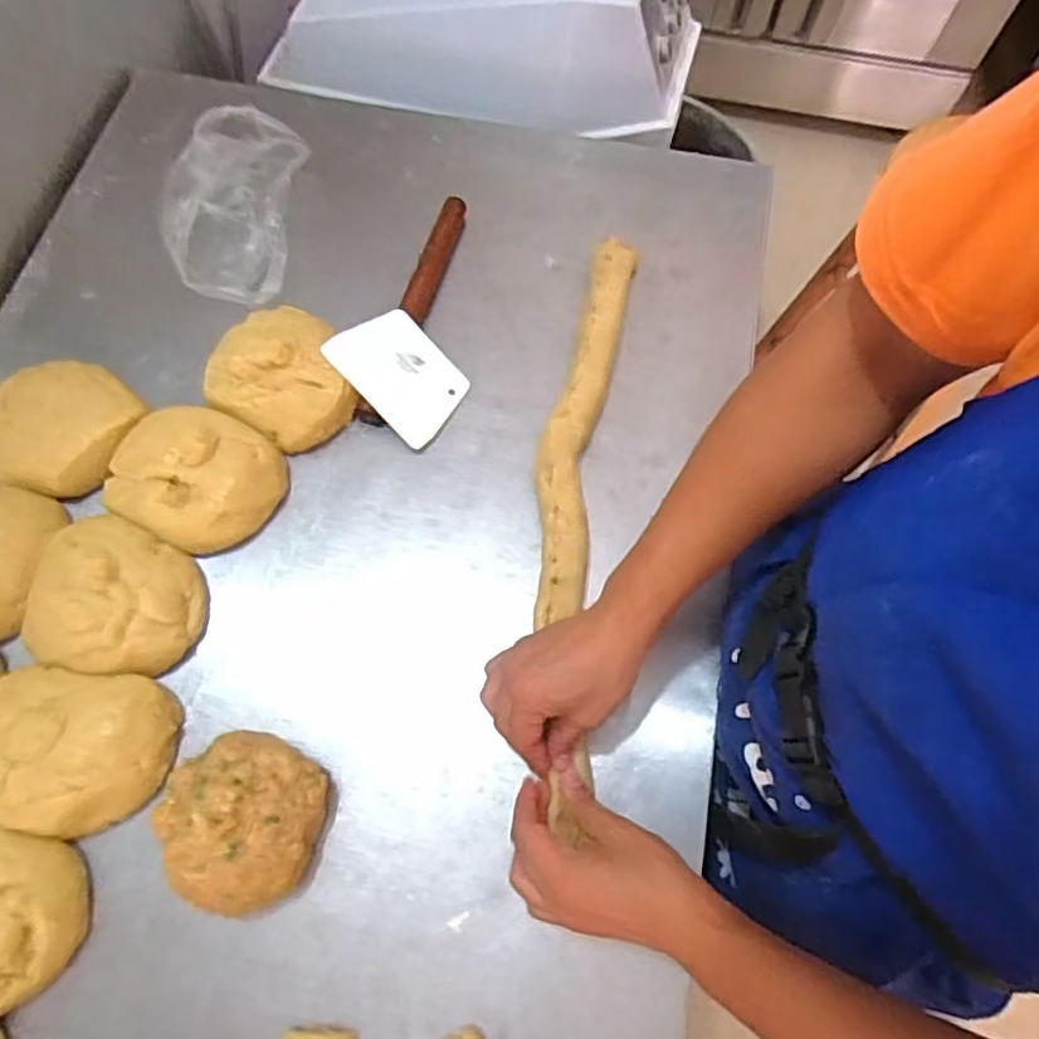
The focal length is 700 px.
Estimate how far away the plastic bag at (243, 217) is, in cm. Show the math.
Edges: (252, 106), (211, 298)
Actual size ≈ 20.8 cm
Size in pixels = √((252 − 211)² + (298 − 106)²) = 196 px
Depth = focal length × actual size / size in pixels = 700 × 20.8 / 196 = 74.3 cm
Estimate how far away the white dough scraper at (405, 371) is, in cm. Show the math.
Edges: (341, 331), (438, 434)
Actual size ≈ 13.8 cm
Size in pixels = √((438 − 341)² + (434 − 331)²) = 141 px
Depth = focal length × actual size / size in pixels = 700 × 13.8 / 141 = 68.5 cm
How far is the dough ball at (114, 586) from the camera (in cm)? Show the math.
Edges: (27, 595), (209, 595)
Actual size ≈ 15.3 cm
Size in pixels = 209 − 27 = 182 px
Depth = focal length × actual size / size in pixels = 700 × 15.3 / 182 = 58.8 cm
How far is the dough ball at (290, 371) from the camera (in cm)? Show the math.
Edges: (222, 336), (351, 419)
Actual size ≈ 14.8 cm
Size in pixels = √((351 − 222)² + (419 − 336)²) = 153 px
Depth = focal length × actual size / size in pixels = 700 × 14.8 / 153 = 67.7 cm
